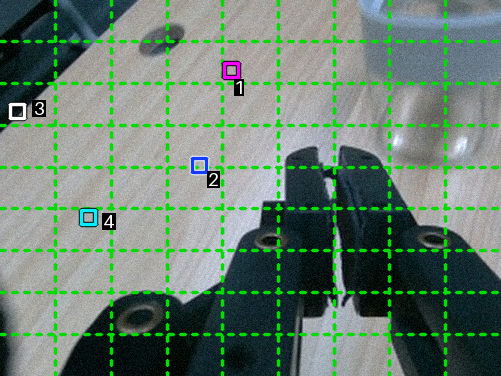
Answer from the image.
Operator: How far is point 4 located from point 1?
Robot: approximately 0.166 m
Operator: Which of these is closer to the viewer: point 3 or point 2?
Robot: point 2
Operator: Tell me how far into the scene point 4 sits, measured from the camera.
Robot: approximately 0.303 m
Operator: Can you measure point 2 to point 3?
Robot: approximately 1.683 m
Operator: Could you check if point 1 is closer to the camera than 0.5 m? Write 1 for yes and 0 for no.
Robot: 1
